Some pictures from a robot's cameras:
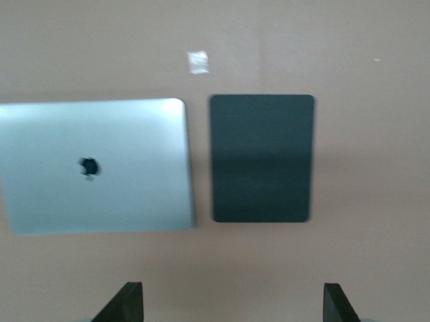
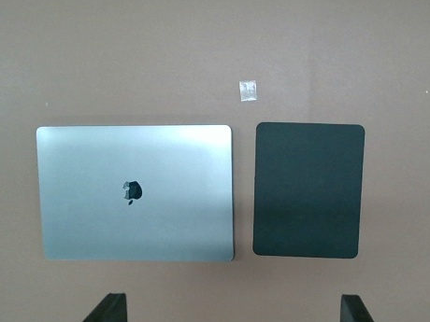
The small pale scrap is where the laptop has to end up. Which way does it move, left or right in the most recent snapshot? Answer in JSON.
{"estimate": "right"}

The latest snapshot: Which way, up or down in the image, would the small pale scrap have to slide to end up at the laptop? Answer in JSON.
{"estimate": "down"}

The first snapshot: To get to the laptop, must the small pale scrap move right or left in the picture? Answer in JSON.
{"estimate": "left"}

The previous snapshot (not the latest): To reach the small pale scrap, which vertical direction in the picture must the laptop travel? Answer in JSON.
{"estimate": "up"}

